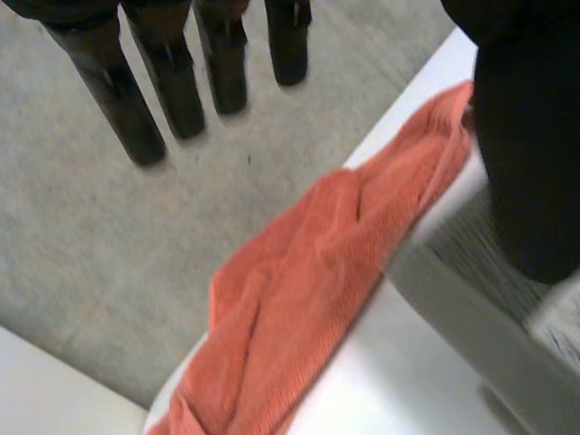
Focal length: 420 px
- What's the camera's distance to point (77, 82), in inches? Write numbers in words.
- twenty inches
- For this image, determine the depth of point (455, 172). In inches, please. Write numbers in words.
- eleven inches
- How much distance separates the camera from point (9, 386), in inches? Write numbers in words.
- eighteen inches
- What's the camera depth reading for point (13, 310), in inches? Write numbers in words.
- twenty-one inches
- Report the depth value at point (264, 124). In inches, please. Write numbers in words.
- twenty-one inches
